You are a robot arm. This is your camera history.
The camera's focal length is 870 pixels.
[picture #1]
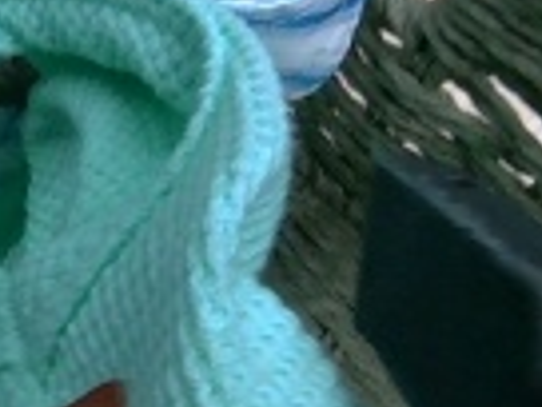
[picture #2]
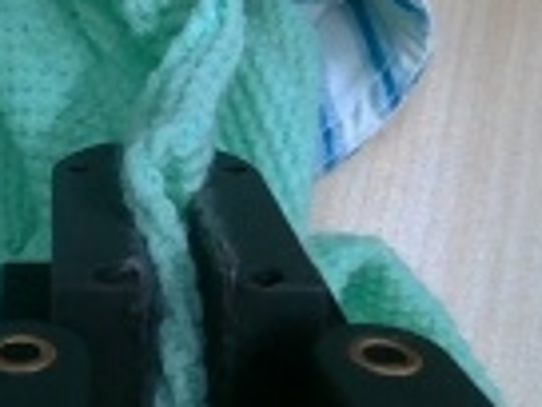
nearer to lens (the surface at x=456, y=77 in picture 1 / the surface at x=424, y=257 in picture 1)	The surface at x=424, y=257 in picture 1.
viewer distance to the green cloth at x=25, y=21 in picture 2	10.5 cm.
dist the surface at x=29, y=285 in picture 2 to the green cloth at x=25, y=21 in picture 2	3.9 cm.
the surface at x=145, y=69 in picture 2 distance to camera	10.4 cm.
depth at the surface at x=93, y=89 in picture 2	10.4 cm.
